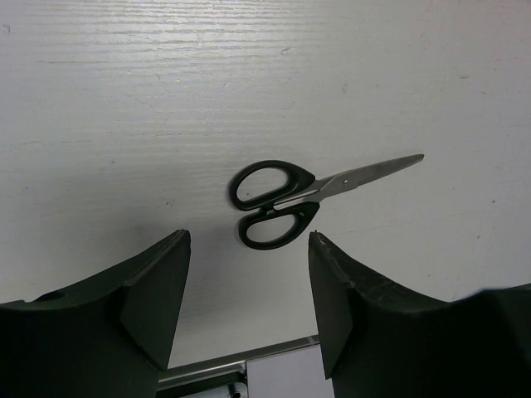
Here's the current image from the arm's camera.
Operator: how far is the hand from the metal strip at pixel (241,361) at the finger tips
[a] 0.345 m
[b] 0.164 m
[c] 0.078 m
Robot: [b] 0.164 m
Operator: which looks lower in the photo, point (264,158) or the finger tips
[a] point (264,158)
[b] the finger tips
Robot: [b] the finger tips
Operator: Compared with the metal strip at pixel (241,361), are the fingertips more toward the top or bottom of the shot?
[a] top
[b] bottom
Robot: [a] top
